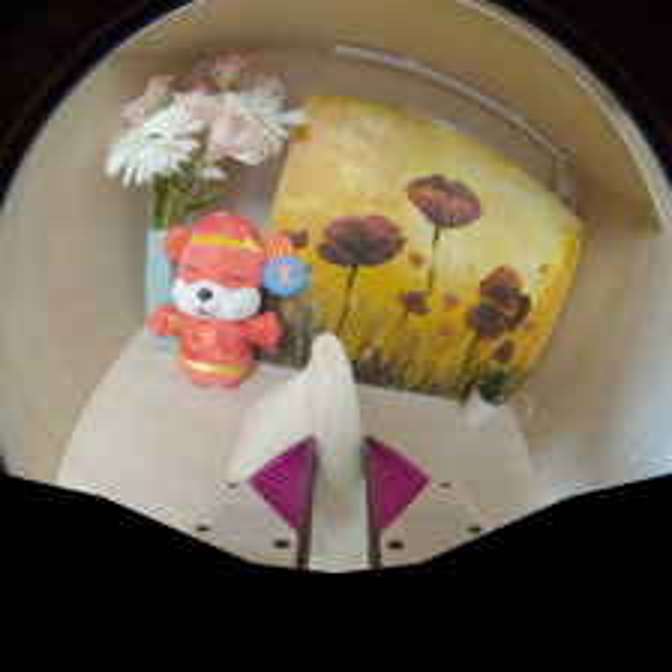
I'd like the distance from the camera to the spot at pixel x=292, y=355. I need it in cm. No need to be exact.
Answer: 38 cm
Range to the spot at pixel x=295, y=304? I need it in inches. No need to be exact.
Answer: 13 in
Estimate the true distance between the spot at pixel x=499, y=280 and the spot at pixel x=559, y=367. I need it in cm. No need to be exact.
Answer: 21 cm
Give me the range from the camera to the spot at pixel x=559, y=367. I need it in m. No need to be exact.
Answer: 0.33 m
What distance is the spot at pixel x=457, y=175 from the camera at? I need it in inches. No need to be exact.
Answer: 10 in
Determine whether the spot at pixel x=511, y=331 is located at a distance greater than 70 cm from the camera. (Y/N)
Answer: N
